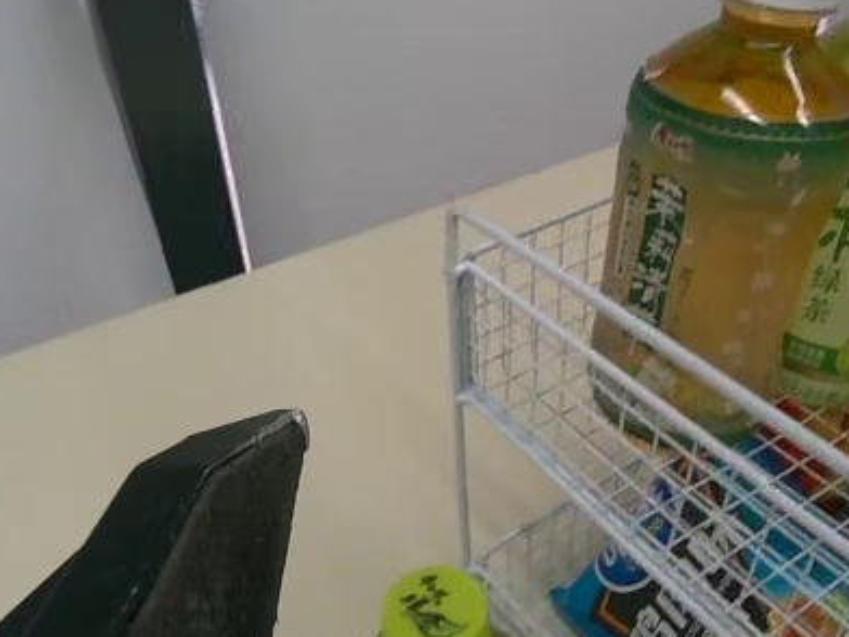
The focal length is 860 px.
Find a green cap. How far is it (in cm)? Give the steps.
Location: (434, 622)
Edges: (382, 629), (490, 629)
Apparent size = 490 - 382 = 108 px
Physical size: about 2.9 cm
Depth = focal length * physical size / apparent size = 860 * 2.9 / 108 = 23.1 cm
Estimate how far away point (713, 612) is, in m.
0.23
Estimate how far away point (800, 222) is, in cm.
22.0
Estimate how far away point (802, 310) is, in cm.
26.0
